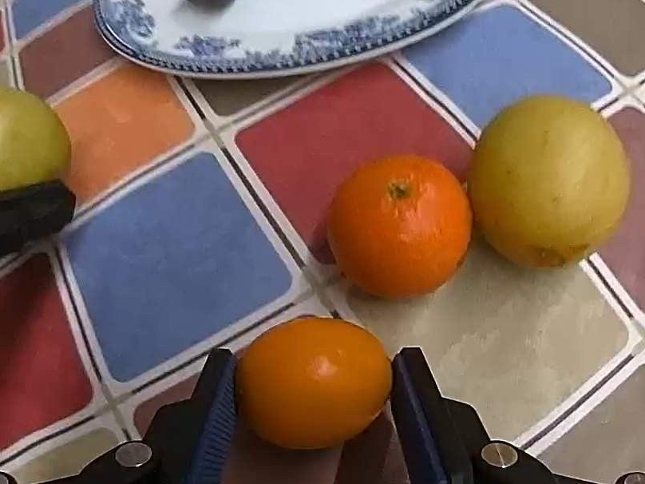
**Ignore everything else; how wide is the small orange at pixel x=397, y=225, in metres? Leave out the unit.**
0.040

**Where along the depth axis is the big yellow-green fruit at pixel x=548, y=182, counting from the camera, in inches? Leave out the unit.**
4.5

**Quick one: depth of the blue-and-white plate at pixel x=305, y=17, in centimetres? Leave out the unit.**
20.3

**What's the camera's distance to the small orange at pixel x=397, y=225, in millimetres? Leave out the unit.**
124

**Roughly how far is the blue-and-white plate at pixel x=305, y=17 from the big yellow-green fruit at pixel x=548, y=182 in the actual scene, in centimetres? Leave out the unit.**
13.7

